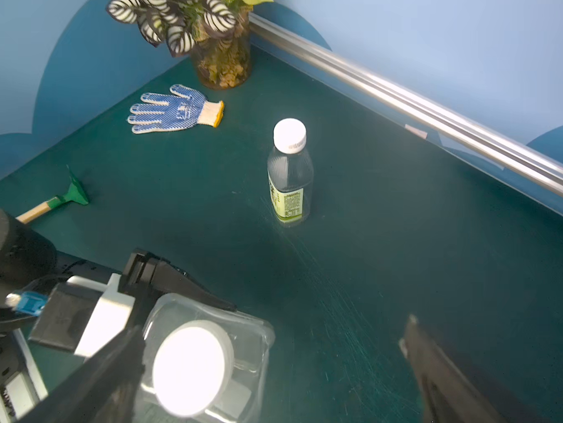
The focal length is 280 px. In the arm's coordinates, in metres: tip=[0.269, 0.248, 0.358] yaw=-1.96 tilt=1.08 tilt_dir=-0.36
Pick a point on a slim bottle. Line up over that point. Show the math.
Slim bottle: at (291, 173)
Going straight down, the gripper lands at: (287, 386)
Gap right in the image ≈ 0.009 m
Gap up in the image ≈ 0.217 m
Image right, in the arm's axes = (cos(yaw), sin(yaw)) = (cos(-1.96), sin(-1.96)) = (-0.379, -0.925)
Image up, in the arm's axes = (-sin(yaw), cos(yaw)) = (0.925, -0.379)
Move = gap right × image right + gap up × image up = 0.009 × (-0.379, -0.925) + 0.217 × (0.925, -0.379) = (0.197, -0.091) m
Target = tip + move = (0.269, 0.248) + (0.197, -0.091) = (0.466, 0.157) m
Length of the move = √(0.197² + (-0.091)²) = 0.217 m
Lined up before moving (within 0.02 m)? 0.217 ≥ 0.02, so no
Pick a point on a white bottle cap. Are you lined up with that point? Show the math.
White bottle cap: at (288, 130)
Going straight down, the gripper lands at: (287, 386)
Gap right in the image ≈ 0.007 m
Gap up in the image ≈ 0.239 m
Image right, in the arm's axes = (cos(yaw), sin(yaw)) = (cos(-1.96), sin(-1.96)) = (-0.379, -0.925)
Image up, in the arm's axes = (-sin(yaw), cos(yaw)) = (0.925, -0.379)
Move = gap right × image right + gap up × image up = 0.007 × (-0.379, -0.925) + 0.239 × (0.925, -0.379) = (0.218, -0.097) m
Target = tip + move = (0.269, 0.248) + (0.218, -0.097) = (0.487, 0.151) m
Length of the move = √(0.218² + (-0.097)²) = 0.239 m
Lined up (within 0.02 m)? 0.239 ≥ 0.02, so no
